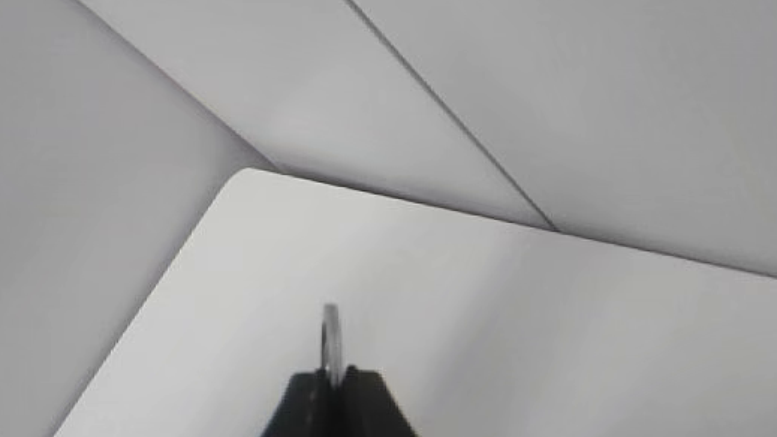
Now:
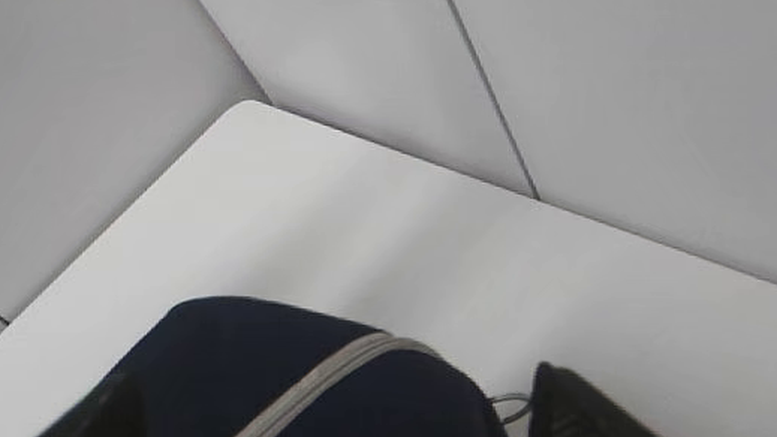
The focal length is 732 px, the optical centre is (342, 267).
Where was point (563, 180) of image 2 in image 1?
[577, 207]
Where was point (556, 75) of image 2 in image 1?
[518, 86]
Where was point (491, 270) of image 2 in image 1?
[512, 335]
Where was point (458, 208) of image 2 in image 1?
[466, 259]
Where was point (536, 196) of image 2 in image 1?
[554, 228]
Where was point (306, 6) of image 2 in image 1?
[252, 62]
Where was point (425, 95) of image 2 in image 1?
[397, 133]
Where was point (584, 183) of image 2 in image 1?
[602, 208]
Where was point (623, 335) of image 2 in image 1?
[691, 411]
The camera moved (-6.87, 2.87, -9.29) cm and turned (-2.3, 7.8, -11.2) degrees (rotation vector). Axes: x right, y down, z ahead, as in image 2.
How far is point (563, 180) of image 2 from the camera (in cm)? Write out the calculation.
Same point in image 1: (577, 207)
Lens distortion: small
Without the rotation = (577, 207) rotated by (2.3, -7.8, 11.2) degrees = (482, 216)
Parallax in x = 482 - 563 = -81 px
Pixels from centre = 482 - 342 = 140 px
Depth = (focal length · move right - pixels from centre · move ahead) / parallax = (732 · (-6.87) - 140 · (-9.29)) / (-81) = (-5028.84 - (-1300.6)) / (-81) = -3728.24 / (-81) = 46.0 cm
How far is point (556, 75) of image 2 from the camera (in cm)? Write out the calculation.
Same point in image 1: (518, 86)
Lens distortion: small
Without the rotation = (518, 86) rotated by (2.3, -7.8, 11.2) degrees = (451, 87)
Parallax in x = 451 - 556 = -105 px
Pixels from centre = 451 - 342 = 109 px
Depth = (focal length · move right - pixels from centre · move ahead) / parallax = (732 · (-6.87) - 109 · (-9.29)) / (-105) = (-5028.84 - (-1012.61)) / (-105) = -4016.23 / (-105) = 38.2 cm
